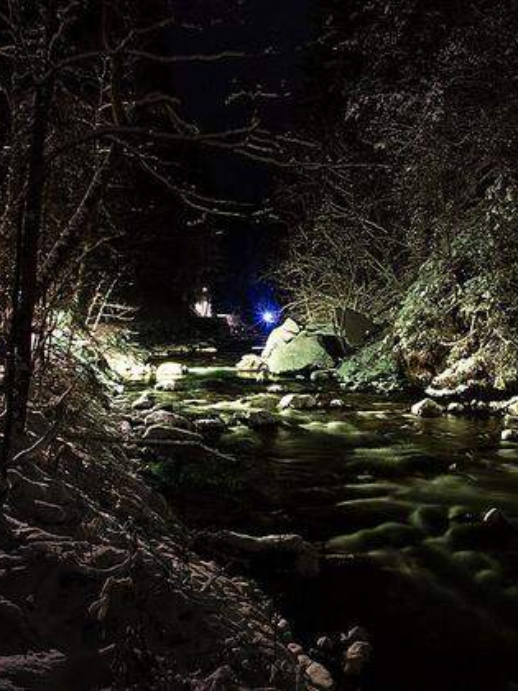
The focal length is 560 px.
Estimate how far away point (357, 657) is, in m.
3.912
